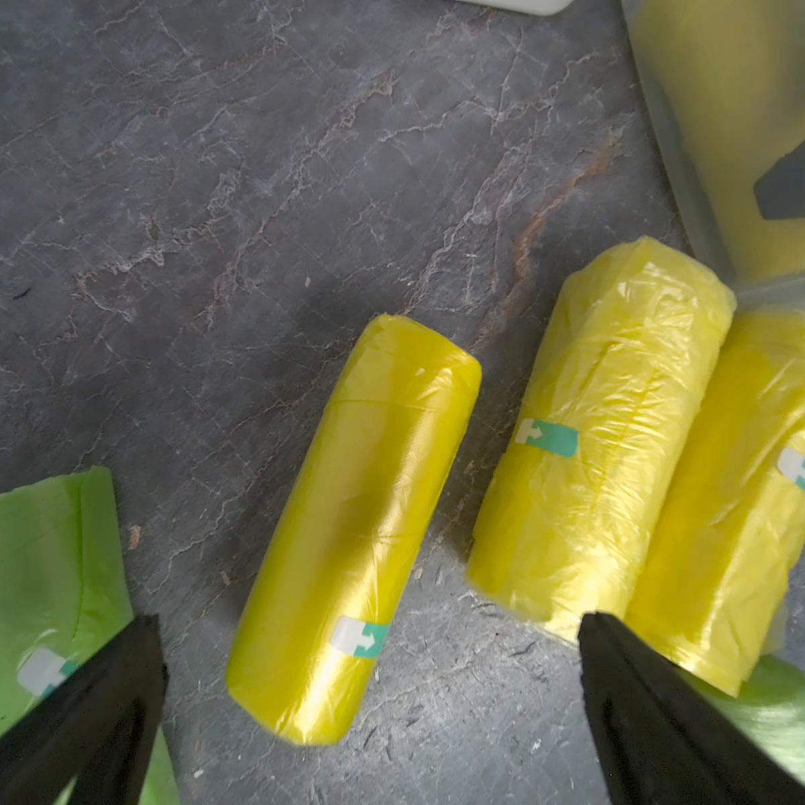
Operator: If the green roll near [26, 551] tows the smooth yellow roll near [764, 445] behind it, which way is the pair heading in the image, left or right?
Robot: Left
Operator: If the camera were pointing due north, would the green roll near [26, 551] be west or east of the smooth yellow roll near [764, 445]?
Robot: West
